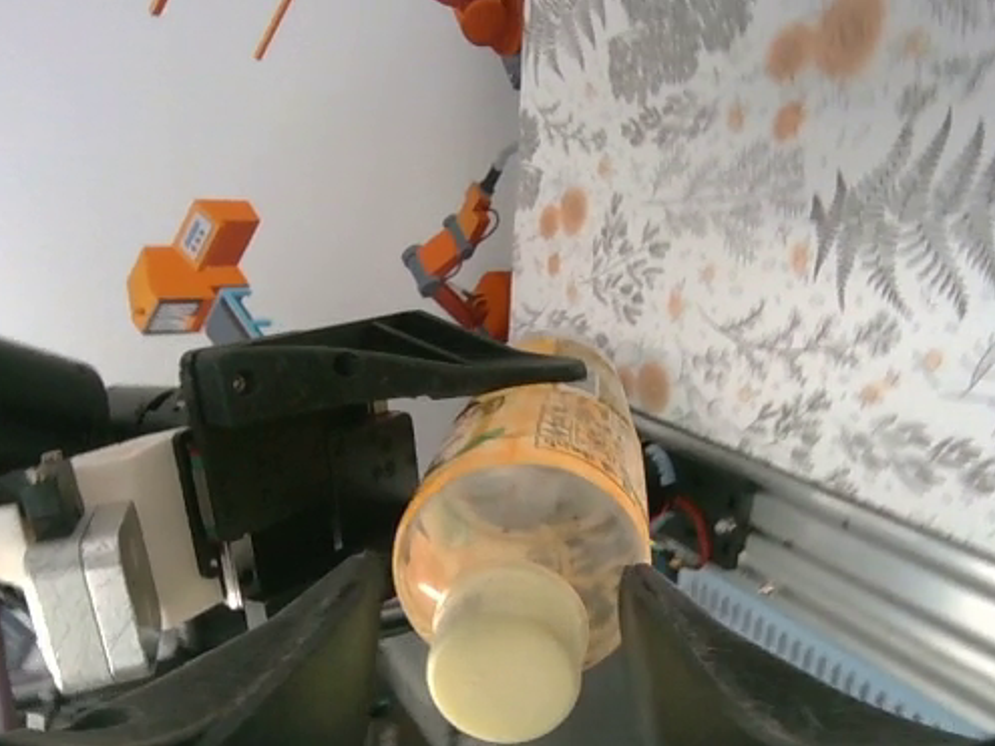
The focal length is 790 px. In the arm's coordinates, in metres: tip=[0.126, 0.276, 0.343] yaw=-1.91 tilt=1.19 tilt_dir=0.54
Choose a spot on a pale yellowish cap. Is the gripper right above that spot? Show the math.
Pale yellowish cap: pixel (507, 674)
Where the gripper would land: (499, 575)
Offset right in the picture ≈ 0.006 m
Offset up in the picture ≈ -0.017 m
Picture right, in the arm's axes = (cos(yaw), sin(yaw)) = (cos(-1.91), sin(-1.91)) = (-0.333, -0.943)
Picture up, in the arm's axes = (-sin(yaw), cos(yaw)) = (0.943, -0.333)
Move = offset right * picture right + offset up * picture up = 0.006 * (-0.333, -0.943) + (-0.017) * (0.943, -0.333) = (-0.018, 0.000) m
Target = tip + move = (0.126, 0.276) + (-0.018, 0.000) = (0.108, 0.276) m
Length of the move = sqrt((-0.018)^2 + 0.000^2) = 0.018 m
Lined up (within 0.02 m)? 0.018 < 0.02, so yes
